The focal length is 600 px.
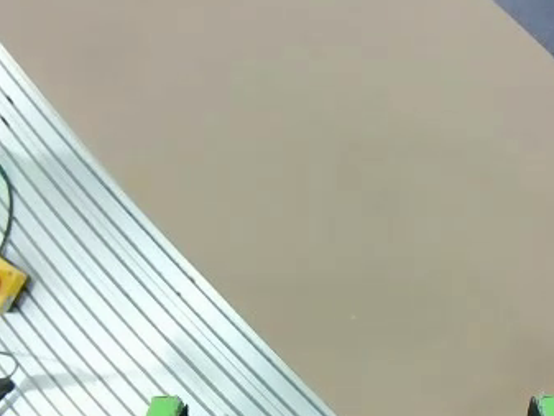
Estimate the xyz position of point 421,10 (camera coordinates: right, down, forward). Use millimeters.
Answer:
(211, -299, 845)

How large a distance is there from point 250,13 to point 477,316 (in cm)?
53.5

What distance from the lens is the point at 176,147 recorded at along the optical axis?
80.6 centimetres

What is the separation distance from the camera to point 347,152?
797 mm

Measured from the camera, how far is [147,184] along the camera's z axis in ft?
2.610

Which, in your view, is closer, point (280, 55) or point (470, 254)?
point (470, 254)

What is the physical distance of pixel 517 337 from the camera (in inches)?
28.83

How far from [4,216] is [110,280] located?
0.227 m

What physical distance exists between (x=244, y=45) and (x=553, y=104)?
460 mm

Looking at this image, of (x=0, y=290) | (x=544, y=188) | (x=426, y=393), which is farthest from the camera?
(x=0, y=290)

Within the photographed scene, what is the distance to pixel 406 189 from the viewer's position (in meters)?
0.782

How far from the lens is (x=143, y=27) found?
2.794 feet

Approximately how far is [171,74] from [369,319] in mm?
436

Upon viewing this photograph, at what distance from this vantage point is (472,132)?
2.622ft

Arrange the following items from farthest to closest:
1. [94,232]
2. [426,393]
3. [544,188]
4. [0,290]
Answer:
1. [94,232]
2. [0,290]
3. [544,188]
4. [426,393]

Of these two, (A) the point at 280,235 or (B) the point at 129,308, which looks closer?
(A) the point at 280,235

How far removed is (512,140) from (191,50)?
0.475 m

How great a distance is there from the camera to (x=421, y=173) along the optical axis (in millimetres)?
787

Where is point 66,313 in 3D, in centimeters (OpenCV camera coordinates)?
(-33.7, 16.1, 90.0)

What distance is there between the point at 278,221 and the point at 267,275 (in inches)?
2.85

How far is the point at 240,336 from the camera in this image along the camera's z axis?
881mm

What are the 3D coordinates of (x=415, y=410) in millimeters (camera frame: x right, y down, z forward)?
(174, 258, 717)

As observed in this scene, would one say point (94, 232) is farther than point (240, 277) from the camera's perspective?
Yes
